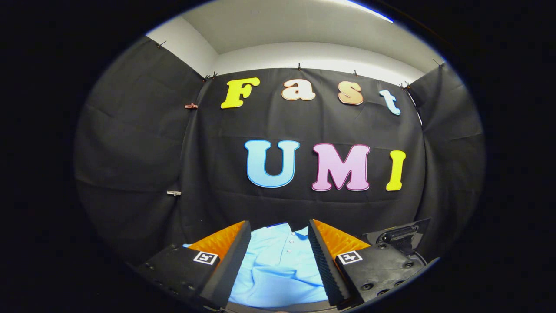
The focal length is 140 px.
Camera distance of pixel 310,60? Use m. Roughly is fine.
About 0.93 metres
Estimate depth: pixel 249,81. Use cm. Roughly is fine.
About 94 centimetres
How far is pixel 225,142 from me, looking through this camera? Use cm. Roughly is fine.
About 89 centimetres
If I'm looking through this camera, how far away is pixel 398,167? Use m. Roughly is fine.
About 0.74 metres
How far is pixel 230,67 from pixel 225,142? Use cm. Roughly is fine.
About 90 centimetres
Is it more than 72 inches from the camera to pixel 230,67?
Nope
